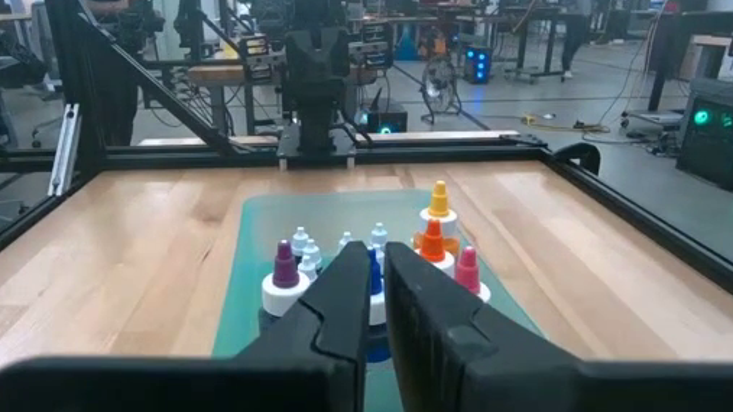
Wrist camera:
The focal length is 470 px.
Input: What's the depth to the spot at [489, 38]? Tell me briefly.
Output: 4.333 m from the camera.
Input: Say which is nearer to the lens: the spot at [275, 304] or the spot at [327, 247]. Tell me briefly.
Output: The spot at [275, 304] is closest.
Input: Which sits in front relative to the camera, the spot at [75, 113] or the spot at [714, 12]? Tell me briefly.
Output: The spot at [75, 113] is closest.
Input: Give me the depth of the spot at [341, 46]. Tell me briefly.
Output: It's about 0.582 m away.
